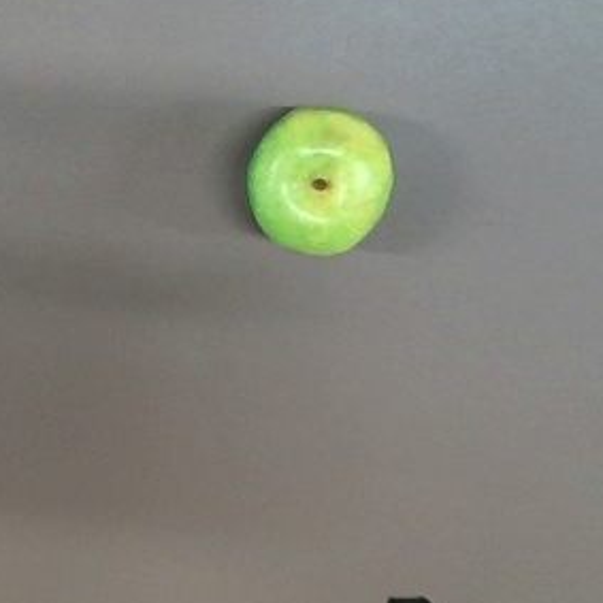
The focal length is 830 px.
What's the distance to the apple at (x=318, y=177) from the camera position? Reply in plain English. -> The camera is separated from the apple at (x=318, y=177) by 42.3 cm.
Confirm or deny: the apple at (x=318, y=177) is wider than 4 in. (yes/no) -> no
